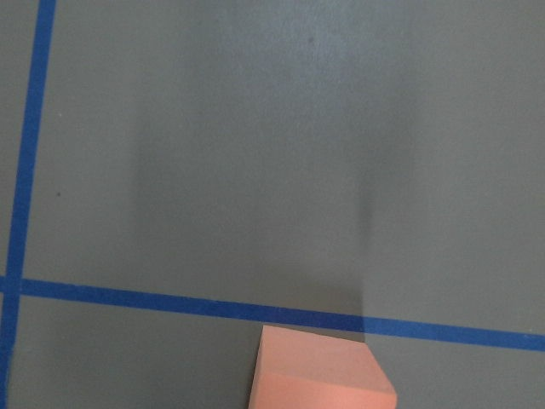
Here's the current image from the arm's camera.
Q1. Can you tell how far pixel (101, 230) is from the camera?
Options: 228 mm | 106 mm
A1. 228 mm

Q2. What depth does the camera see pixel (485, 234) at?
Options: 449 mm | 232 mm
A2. 232 mm

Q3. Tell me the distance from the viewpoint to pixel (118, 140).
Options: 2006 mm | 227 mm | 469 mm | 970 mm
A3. 227 mm

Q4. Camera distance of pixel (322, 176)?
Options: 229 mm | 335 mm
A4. 229 mm

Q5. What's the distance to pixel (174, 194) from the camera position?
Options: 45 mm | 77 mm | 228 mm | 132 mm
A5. 228 mm

